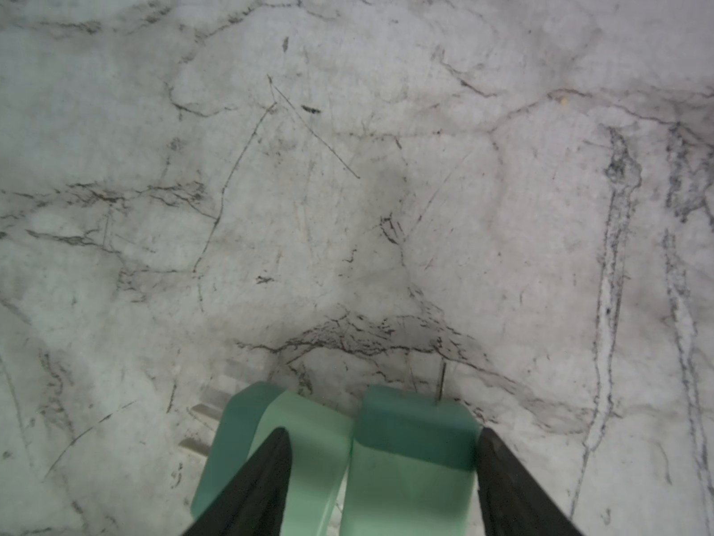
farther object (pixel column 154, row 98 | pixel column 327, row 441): pixel column 154, row 98
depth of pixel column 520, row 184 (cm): 11.2
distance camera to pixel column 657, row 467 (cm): 10.1
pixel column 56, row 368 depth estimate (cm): 13.5
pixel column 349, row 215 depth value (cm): 12.1
